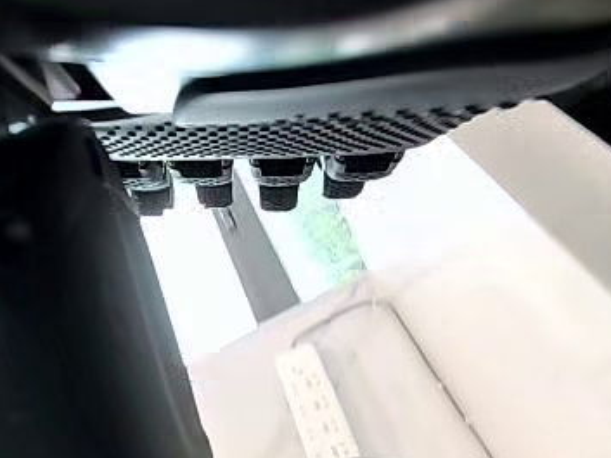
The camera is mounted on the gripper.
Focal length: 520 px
- deeper of the point at [255, 127] and the point at [277, 355]: the point at [277, 355]
- range to the point at [289, 111]: 7.4 centimeters
- depth separation the point at [421, 0] to the point at [180, 140]: 4.2 centimeters
